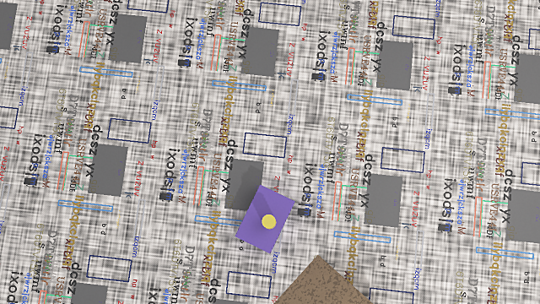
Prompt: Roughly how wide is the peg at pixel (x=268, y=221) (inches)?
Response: approximately 0.6 inches

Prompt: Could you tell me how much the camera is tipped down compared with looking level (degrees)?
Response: approximately 81 deg

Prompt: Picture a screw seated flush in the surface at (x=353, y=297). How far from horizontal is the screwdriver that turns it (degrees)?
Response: approximately 45 deg

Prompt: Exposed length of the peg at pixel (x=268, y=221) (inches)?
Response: approximately 1.3 inches

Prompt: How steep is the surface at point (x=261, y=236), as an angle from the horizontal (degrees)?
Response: approximately 0 deg

